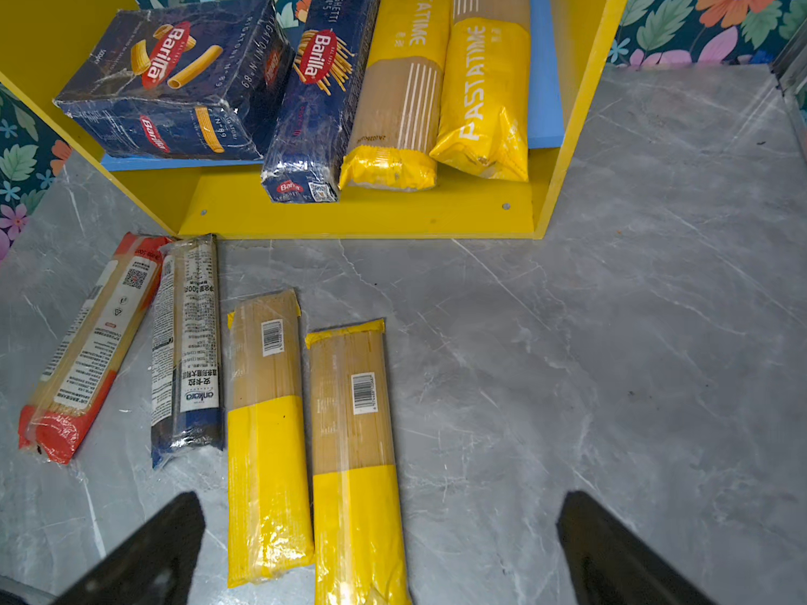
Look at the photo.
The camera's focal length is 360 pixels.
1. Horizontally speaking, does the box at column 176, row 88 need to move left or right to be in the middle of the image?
right
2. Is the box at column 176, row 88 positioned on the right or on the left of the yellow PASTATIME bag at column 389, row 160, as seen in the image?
left
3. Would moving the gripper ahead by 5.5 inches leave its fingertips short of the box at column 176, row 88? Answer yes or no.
yes
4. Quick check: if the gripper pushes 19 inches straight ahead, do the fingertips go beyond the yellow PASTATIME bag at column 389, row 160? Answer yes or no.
yes
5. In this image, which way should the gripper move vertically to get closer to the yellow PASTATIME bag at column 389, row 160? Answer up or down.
up
